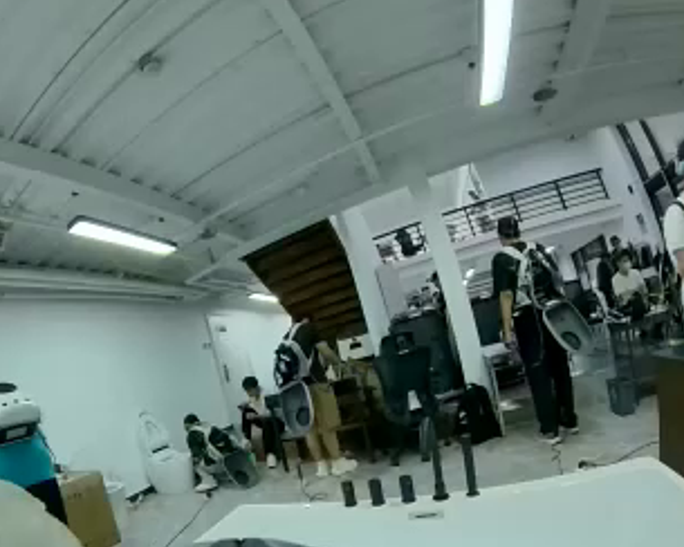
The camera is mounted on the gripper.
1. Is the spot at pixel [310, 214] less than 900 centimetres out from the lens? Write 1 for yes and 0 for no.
1
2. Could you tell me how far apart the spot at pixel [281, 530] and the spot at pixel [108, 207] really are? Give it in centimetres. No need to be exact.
I get 285 centimetres.
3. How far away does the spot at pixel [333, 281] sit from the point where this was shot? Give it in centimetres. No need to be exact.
Close to 498 centimetres.
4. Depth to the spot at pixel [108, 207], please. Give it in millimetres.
Approximately 2545 millimetres.
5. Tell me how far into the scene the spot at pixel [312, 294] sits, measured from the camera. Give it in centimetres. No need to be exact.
Roughly 507 centimetres.
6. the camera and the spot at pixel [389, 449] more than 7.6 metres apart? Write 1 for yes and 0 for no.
0
